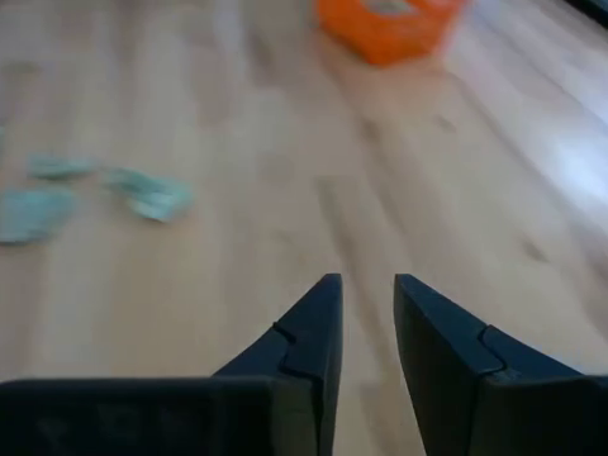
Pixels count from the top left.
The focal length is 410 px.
Q: Find the distance between the tray seen at [389, 24] and the camera. (in cm) Roughly is fine.
A: roughly 37cm
Q: How far does the surface at [495, 228] lie from the point of view of this shot, in cm? Roughly is fine.
A: roughly 28cm
Q: How far does the surface at [321, 264] lie from the point of view of this shot, in cm? Roughly is fine.
A: roughly 26cm
